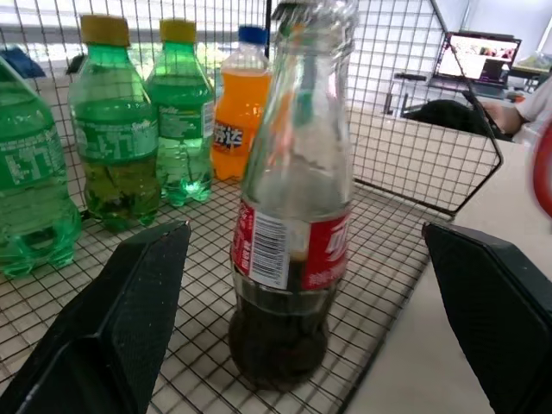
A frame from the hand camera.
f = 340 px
<question>Determine whether the point at (197, 128) is located at a distance greater than 70 centimetres from the camera.</question>
<answer>No</answer>
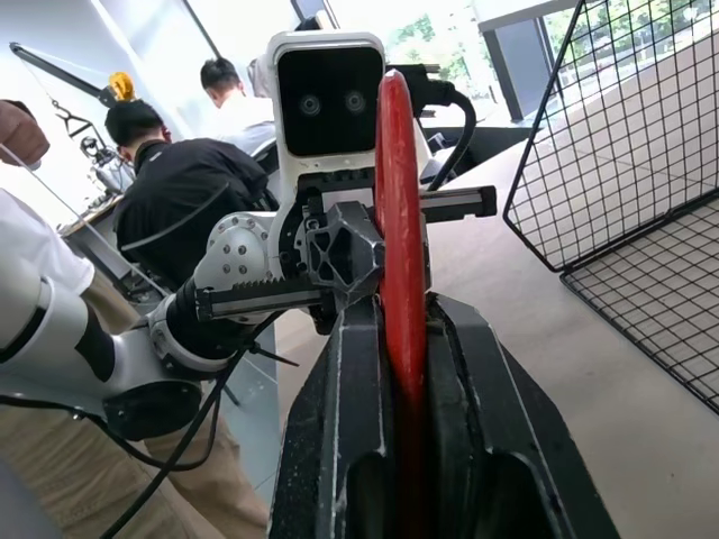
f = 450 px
<question>Determine whether the point at (701, 244) is located at a distance greater than 10 centimetres from the camera.</question>
<answer>Yes</answer>
